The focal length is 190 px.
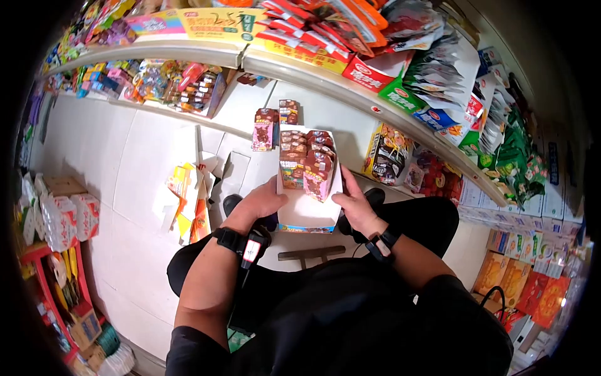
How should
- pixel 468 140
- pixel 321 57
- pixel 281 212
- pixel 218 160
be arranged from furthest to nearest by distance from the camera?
1. pixel 218 160
2. pixel 281 212
3. pixel 468 140
4. pixel 321 57

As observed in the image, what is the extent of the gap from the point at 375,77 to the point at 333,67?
0.070 meters

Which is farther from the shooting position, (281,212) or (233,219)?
(281,212)

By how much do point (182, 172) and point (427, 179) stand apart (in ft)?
3.351

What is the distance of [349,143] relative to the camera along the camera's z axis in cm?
70.5

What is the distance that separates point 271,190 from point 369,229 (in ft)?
0.754

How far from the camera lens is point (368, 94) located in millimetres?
282

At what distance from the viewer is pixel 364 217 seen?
0.400 metres

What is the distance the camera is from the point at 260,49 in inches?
9.60

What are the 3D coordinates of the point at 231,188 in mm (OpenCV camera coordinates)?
(-319, -13, 796)

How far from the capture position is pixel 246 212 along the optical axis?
0.350 metres

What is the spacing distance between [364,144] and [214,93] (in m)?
0.585

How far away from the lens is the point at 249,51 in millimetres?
246

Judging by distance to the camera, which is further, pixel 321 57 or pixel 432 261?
pixel 432 261

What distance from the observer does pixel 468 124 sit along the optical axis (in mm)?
263

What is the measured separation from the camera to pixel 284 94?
2.120 ft

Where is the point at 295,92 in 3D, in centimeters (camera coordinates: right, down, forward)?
(-3.4, -36.9, 65.0)

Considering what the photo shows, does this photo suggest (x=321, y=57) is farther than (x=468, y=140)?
No

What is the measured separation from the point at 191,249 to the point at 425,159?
90.5 cm

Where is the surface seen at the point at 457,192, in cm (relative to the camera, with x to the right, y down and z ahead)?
(69.1, 0.2, 66.8)

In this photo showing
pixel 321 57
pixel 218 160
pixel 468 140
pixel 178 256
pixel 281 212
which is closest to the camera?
pixel 321 57

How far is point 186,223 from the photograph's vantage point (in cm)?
71.0

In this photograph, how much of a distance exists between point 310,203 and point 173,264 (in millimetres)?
375
